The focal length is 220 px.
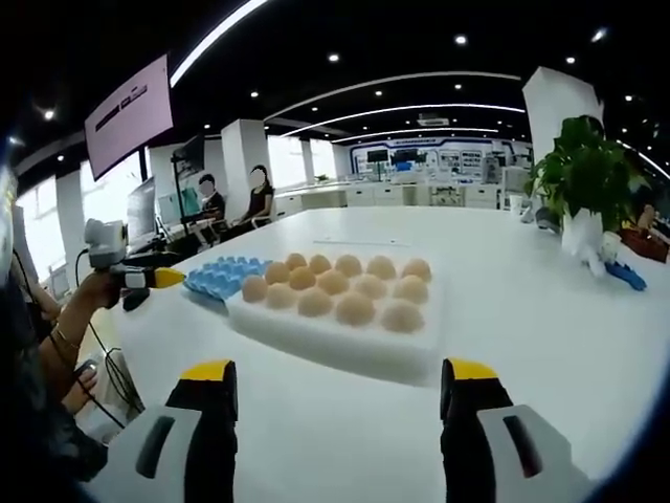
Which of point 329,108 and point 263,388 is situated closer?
point 263,388

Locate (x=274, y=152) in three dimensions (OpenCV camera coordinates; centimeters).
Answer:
(-160.6, -270.0, 495.8)

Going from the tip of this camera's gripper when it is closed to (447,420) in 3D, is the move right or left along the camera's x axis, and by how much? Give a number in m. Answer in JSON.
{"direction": "right", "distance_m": 0.031}

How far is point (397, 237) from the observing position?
0.61 meters

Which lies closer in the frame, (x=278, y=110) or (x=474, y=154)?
(x=278, y=110)

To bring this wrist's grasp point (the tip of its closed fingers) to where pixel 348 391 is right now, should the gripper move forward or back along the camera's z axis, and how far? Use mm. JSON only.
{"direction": "forward", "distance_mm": 55}

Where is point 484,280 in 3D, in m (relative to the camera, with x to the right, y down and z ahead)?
(0.253, 0.036, 0.324)

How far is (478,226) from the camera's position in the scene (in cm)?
61.5

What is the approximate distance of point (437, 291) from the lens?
0.26m

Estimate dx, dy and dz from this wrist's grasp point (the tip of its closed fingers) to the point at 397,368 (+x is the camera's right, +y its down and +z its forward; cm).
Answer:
(4.6, 5.1, 6.6)

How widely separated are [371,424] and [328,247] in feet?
1.58

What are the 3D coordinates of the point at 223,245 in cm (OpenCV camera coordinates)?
(-46.3, -5.6, 80.6)

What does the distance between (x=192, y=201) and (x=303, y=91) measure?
10.612ft

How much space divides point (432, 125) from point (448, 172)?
3522 millimetres

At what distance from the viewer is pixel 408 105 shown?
4.12 m

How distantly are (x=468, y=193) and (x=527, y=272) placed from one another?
8.085 feet

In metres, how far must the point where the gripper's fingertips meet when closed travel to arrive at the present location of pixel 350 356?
0.09

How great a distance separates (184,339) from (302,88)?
173.76 inches

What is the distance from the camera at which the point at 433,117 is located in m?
4.94

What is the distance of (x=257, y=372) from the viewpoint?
0.21 metres

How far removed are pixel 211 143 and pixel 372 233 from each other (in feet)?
17.53

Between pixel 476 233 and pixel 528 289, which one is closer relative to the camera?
pixel 528 289

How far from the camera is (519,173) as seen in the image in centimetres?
194.1

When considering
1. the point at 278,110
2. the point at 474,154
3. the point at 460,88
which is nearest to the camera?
the point at 460,88

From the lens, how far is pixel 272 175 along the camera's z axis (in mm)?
4992

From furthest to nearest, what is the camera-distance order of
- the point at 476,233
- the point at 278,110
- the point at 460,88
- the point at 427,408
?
the point at 278,110 > the point at 460,88 > the point at 476,233 > the point at 427,408

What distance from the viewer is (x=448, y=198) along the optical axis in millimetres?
2679
